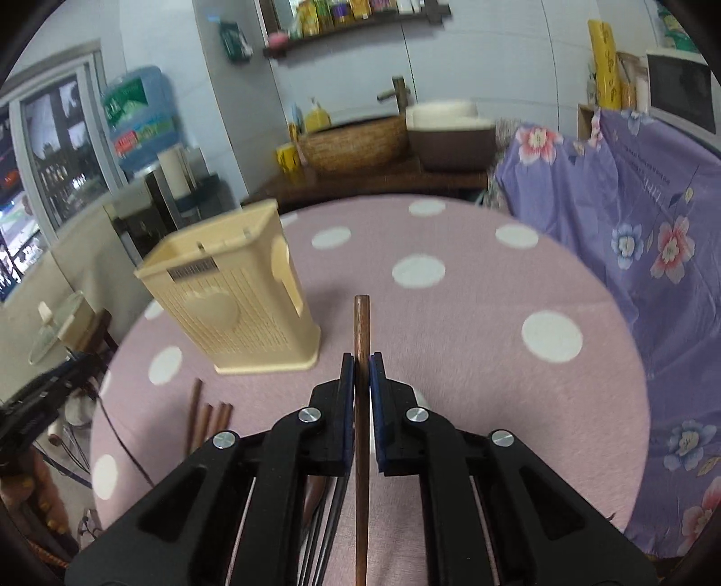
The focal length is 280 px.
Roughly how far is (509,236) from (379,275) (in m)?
0.216

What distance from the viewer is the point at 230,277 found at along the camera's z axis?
19.5 centimetres

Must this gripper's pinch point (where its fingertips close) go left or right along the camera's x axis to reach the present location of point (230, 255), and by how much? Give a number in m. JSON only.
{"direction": "left", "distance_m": 0.095}

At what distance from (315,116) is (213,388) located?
1.081 metres

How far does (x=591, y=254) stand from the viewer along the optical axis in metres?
0.492

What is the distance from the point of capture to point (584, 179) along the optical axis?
0.483 m

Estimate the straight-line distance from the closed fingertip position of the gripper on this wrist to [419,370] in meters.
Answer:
0.134

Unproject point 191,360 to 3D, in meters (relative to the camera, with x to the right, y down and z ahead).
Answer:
(-0.228, 0.094, 0.314)

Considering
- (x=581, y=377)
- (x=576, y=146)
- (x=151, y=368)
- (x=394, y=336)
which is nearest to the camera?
(x=581, y=377)

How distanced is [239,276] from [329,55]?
113.3cm

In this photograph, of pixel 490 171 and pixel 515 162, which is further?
pixel 490 171

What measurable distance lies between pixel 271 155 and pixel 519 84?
3.431 feet

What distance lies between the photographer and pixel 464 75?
0.761 m

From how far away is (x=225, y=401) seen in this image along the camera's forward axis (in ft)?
0.845

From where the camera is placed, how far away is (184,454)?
0.208 m

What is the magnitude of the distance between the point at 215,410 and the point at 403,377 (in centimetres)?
20.3

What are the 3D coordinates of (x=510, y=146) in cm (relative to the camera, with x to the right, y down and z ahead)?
(39.8, -38.6, 58.9)

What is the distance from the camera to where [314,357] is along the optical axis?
279 mm

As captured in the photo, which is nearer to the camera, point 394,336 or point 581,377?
point 581,377

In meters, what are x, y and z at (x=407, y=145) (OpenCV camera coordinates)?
(0.144, -0.450, 0.768)

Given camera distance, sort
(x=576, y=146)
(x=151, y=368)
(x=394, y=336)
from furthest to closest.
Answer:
1. (x=576, y=146)
2. (x=151, y=368)
3. (x=394, y=336)

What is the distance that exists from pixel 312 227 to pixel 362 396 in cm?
46.7

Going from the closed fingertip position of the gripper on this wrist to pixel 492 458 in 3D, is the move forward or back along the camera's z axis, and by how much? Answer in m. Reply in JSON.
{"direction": "back", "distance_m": 0.075}

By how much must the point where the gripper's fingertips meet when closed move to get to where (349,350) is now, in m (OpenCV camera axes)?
(-0.014, 0.025, 0.155)

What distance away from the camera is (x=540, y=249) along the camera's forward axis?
340mm

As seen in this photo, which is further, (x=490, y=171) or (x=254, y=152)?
(x=254, y=152)

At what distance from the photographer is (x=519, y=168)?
557 mm
